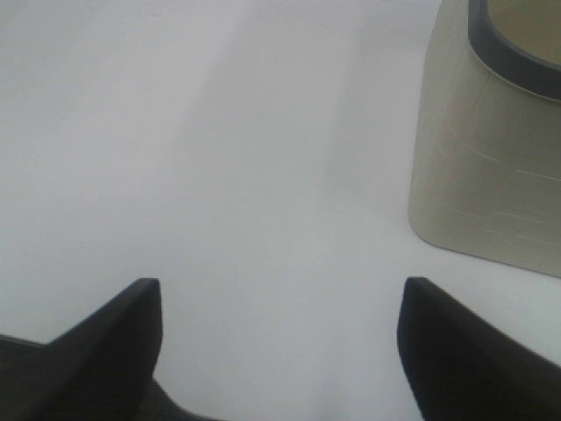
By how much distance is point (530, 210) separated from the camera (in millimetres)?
324

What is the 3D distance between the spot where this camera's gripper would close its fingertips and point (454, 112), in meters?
0.235

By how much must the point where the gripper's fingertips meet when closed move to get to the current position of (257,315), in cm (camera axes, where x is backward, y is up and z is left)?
(-23.9, -6.7, 1.9)

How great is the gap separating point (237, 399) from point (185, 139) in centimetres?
26.2

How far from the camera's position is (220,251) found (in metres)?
0.391

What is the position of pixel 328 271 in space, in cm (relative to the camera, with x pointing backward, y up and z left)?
(-38.6, -6.7, -4.2)

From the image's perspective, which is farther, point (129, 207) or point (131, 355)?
point (129, 207)

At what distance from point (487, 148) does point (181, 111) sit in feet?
1.057

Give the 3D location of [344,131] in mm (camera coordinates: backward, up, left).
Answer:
(-486, 71, -71)

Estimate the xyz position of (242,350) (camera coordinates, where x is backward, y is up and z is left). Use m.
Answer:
(-0.342, -0.120, 0.030)

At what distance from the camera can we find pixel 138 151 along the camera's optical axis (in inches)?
17.78

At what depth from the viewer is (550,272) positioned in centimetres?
38.2

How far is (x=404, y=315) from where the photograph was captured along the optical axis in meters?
0.117

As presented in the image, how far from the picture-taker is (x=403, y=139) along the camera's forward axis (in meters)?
0.484

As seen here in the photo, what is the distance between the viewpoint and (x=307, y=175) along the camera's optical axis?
44.6cm

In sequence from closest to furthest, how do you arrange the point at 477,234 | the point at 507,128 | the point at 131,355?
the point at 131,355 → the point at 507,128 → the point at 477,234

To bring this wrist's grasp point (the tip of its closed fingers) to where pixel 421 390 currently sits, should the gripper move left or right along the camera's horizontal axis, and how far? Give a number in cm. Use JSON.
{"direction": "right", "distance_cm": 3.4}

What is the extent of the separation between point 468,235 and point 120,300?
0.336m

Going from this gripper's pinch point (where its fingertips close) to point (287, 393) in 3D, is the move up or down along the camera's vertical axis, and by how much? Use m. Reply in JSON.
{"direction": "down", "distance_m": 0.115}

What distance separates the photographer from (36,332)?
34.1cm

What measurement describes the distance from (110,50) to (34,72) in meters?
0.088

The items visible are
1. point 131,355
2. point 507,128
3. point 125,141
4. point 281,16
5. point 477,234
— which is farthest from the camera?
point 281,16

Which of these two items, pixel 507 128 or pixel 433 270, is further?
pixel 433 270

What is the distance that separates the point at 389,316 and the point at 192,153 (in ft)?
0.815

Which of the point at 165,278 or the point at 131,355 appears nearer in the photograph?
the point at 131,355

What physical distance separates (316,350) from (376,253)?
0.105 m

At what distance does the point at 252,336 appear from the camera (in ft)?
1.145
